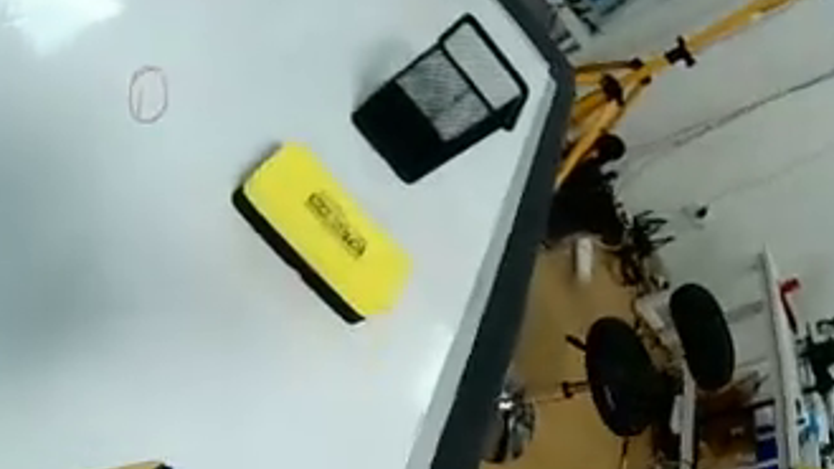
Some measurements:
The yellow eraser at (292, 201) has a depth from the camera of 0.284 meters.
